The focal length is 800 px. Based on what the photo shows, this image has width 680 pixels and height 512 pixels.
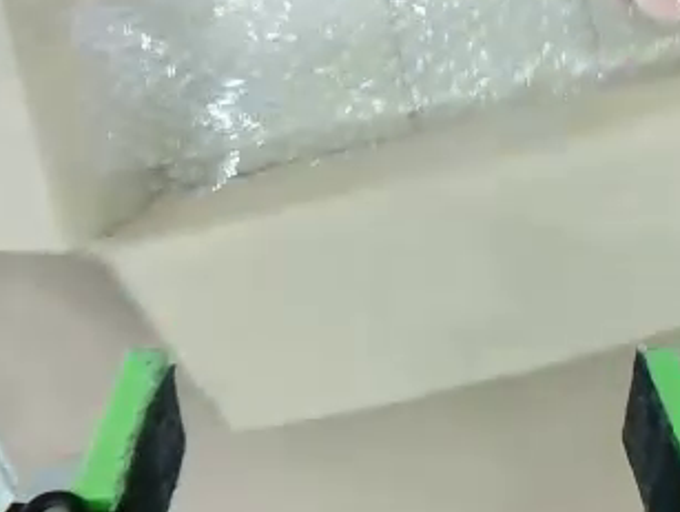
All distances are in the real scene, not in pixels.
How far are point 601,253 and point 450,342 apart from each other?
7.6 centimetres

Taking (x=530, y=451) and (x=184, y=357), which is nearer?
(x=184, y=357)

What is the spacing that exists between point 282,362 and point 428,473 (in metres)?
0.125

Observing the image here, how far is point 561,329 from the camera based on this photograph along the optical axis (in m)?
0.344

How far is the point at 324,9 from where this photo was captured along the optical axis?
13.70 inches

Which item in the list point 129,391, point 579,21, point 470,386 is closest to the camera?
point 129,391

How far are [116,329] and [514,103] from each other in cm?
23.3

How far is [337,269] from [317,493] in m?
0.179

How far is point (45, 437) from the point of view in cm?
43.6

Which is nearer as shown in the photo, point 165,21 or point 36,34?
point 36,34

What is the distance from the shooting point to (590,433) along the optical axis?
1.338 ft

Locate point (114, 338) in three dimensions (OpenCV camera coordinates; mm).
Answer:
(-120, 45, 414)

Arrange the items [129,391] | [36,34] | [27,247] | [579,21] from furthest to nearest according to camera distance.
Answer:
1. [579,21]
2. [27,247]
3. [36,34]
4. [129,391]

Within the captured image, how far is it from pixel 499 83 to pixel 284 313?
14.0 cm

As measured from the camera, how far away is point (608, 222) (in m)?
0.296

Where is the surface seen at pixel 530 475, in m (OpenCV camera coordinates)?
(0.100, 0.121, 0.417)

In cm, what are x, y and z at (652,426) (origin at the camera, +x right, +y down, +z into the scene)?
(5.0, 2.9, 12.2)

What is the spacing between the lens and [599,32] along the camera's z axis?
0.339m

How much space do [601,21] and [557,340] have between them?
147 millimetres

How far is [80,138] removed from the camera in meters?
0.305

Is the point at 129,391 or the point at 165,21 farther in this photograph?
the point at 165,21

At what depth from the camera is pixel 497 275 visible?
12.37 inches

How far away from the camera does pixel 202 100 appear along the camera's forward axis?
1.159 ft
